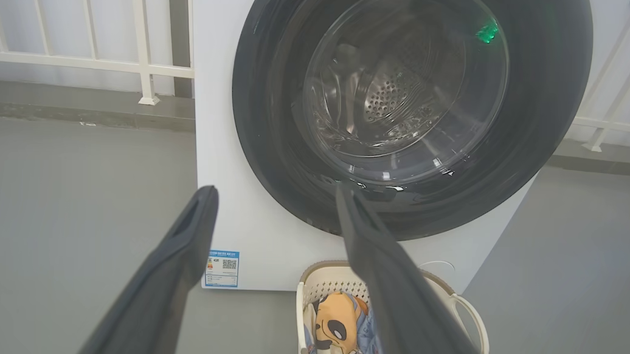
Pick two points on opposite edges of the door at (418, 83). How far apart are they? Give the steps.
Physical span ≈ 46.1 cm
Edge pixels: (232, 83), (585, 83)
Apparent span = 585 - 232 = 353 px
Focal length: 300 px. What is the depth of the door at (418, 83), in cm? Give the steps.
Depth = focal length × physical span / apparent span = 300 × 46.1 / 353 = 39.2 cm
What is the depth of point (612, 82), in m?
1.252
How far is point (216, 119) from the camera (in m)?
0.438
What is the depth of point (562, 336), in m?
0.603
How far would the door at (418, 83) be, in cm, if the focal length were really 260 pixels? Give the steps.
Depth = focal length × physical span / apparent span = 260 × 46.1 / 353 = 34.0 cm
